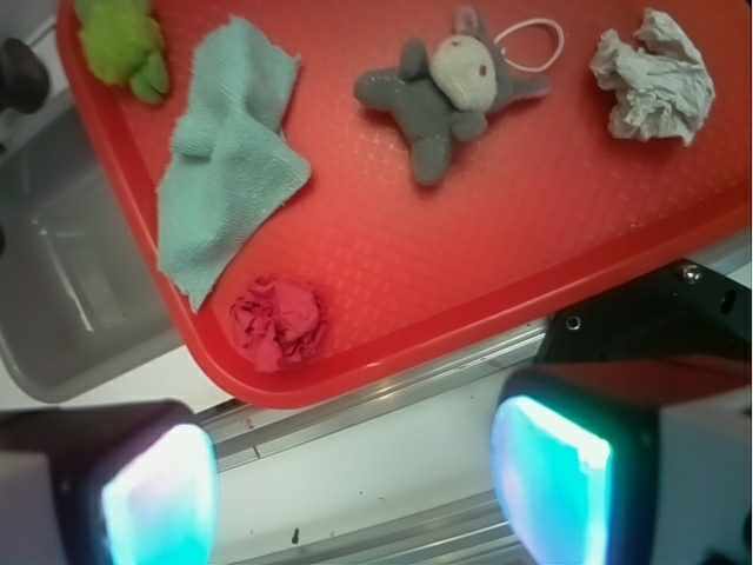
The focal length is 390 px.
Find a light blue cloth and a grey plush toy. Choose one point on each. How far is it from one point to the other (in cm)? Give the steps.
Light blue cloth: at (233, 171), depth ≈ 18.1 cm
Grey plush toy: at (440, 99), depth ≈ 16.5 cm
Gap across the image ≈ 9.8 cm
Depth gap = 18.1 - 16.5 = 1.6 cm
Distance = √(gap across the image² + depth gap²) = √(9.8² + 1.6²) = 9.9 cm
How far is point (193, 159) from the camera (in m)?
0.21
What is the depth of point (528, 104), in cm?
18.4
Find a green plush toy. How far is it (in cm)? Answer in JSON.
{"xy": [121, 35], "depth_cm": 18.9}
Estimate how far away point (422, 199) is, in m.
0.20
